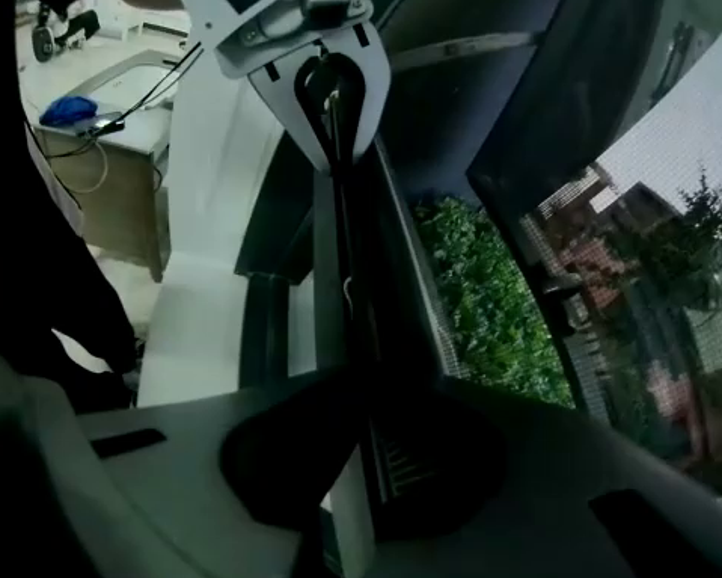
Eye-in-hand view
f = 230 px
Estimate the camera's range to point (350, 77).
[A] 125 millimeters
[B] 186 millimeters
[A] 125 millimeters
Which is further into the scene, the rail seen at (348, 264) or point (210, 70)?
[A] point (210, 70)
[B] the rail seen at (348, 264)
[A] point (210, 70)
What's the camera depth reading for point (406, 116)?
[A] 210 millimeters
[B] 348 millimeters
[B] 348 millimeters
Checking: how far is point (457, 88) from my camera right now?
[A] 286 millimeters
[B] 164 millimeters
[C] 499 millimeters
[A] 286 millimeters
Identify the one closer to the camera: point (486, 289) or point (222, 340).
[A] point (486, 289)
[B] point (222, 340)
[A] point (486, 289)
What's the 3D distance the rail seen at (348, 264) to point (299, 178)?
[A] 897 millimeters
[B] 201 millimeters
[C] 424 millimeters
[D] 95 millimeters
[C] 424 millimeters
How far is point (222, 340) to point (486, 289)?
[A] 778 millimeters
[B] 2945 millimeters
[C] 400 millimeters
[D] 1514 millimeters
[A] 778 millimeters
